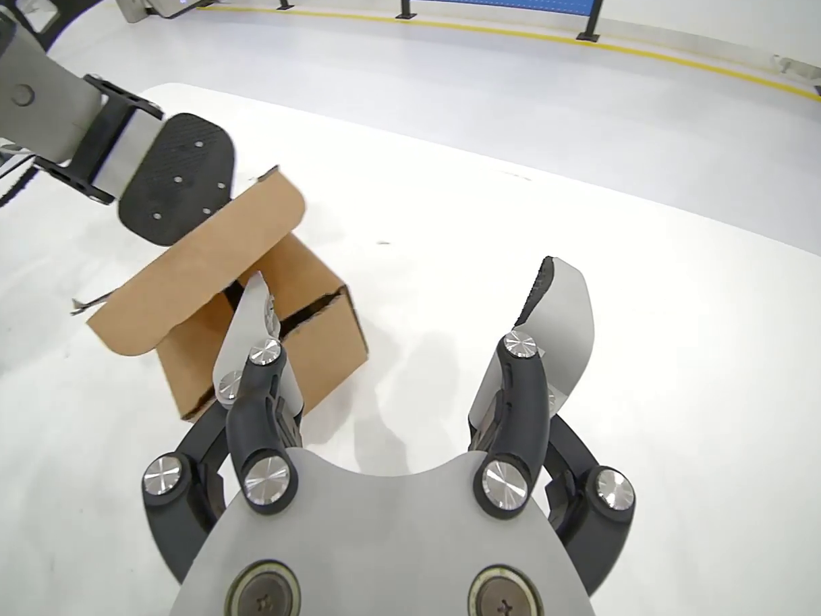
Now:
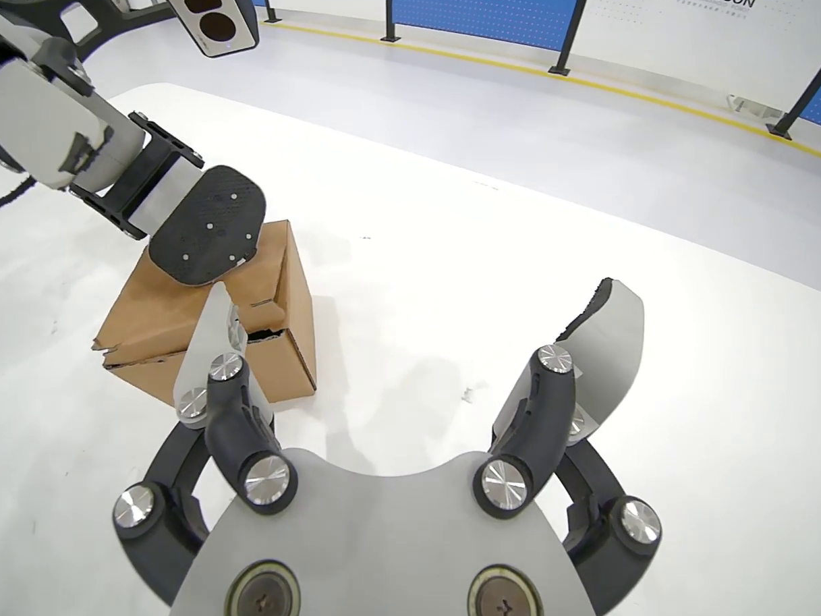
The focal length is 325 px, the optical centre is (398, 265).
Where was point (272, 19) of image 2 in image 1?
[284, 6]
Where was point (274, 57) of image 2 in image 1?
[285, 45]
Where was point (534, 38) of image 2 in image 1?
[560, 3]
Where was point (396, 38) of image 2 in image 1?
[412, 14]
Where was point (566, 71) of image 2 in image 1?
[595, 37]
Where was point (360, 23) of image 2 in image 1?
[374, 2]
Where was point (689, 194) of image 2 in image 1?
[733, 165]
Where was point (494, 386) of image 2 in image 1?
hidden
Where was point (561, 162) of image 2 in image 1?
[592, 136]
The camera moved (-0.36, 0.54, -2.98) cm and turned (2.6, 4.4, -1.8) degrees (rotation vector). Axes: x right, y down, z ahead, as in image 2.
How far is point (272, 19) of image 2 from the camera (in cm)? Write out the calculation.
In image 1: (284, 6)
Lens distortion: too large to triangulate
Depth by eye ≈ 310.6 cm
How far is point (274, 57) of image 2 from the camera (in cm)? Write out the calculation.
In image 1: (285, 45)
Lens distortion: small
With the camera's turn undone = (285, 45) rotated by (-2.6, -4.4, 1.8) degrees = (267, 56)
Shift in x = 267 - 274 = -7 px, too small to triangulate
Depth by eye ≈ 248.8 cm
